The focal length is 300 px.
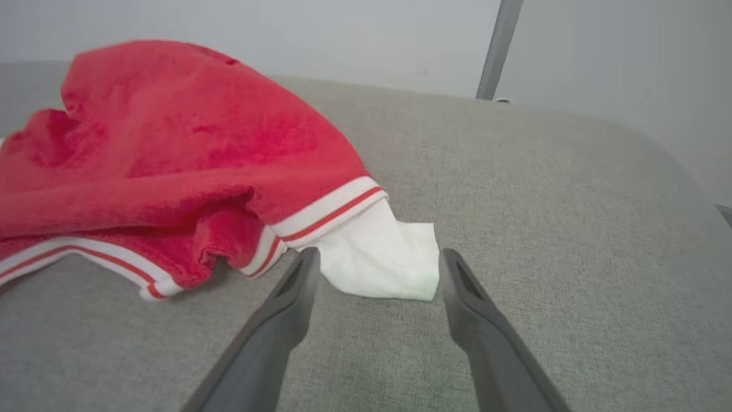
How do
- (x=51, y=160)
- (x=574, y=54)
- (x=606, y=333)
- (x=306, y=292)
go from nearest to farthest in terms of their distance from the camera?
1. (x=306, y=292)
2. (x=606, y=333)
3. (x=51, y=160)
4. (x=574, y=54)

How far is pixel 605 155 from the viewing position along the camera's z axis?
294mm

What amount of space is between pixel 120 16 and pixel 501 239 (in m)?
0.801

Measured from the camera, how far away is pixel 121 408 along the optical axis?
0.148 m

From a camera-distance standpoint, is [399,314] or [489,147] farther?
[489,147]

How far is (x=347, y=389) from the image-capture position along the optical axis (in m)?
0.151

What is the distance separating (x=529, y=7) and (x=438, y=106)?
11.80 inches

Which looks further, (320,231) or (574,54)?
(574,54)

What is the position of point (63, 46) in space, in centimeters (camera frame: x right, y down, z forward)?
(-67.4, -35.4, 64.8)

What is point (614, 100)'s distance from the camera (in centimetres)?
53.8

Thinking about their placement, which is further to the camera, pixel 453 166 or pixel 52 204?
pixel 453 166

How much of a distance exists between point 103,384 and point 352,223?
15.4cm

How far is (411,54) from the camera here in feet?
1.789

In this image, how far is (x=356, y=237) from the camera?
178mm

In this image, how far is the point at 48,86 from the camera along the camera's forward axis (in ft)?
1.254

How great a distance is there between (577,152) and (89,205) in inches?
15.51

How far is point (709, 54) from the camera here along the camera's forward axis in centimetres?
44.8

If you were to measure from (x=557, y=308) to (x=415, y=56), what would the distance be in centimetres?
50.1

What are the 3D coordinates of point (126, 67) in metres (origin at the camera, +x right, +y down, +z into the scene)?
(-0.211, -0.123, 0.263)

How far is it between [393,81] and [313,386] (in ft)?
1.818

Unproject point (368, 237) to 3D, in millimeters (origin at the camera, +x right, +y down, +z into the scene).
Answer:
(1, 19, 177)

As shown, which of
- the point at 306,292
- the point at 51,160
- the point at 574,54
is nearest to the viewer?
the point at 306,292

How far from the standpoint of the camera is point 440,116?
0.323 meters
